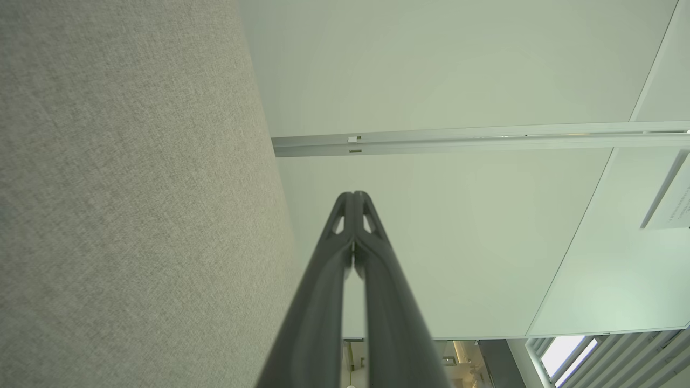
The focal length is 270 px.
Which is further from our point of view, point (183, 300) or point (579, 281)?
point (579, 281)

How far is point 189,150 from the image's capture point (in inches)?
8.31

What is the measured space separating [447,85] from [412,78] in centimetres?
8.7

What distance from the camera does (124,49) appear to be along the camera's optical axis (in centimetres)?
15.6

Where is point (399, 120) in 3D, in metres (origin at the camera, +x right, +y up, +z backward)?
(0.146, 0.167, -0.694)

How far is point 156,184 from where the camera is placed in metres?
0.178

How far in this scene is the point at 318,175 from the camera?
802mm

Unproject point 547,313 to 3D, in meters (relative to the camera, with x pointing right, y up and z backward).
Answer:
(0.845, -0.546, -1.050)

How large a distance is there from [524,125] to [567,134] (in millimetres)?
130

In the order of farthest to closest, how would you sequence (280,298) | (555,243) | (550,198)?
(555,243) > (550,198) > (280,298)

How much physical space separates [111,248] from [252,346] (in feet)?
0.745

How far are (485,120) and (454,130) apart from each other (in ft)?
0.272

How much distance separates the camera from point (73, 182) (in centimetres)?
12.6

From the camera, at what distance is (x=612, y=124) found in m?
0.658

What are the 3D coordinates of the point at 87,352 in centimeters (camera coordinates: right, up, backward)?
(-13.9, -9.1, -12.9)

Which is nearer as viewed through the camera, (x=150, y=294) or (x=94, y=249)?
(x=94, y=249)

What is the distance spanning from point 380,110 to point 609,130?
625 millimetres

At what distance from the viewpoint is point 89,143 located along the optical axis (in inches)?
5.29

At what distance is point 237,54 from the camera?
0.997 feet

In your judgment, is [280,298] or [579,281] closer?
[280,298]

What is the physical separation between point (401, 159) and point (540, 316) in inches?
37.57

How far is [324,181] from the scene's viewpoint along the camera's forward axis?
31.98 inches

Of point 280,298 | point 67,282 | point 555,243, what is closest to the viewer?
point 67,282
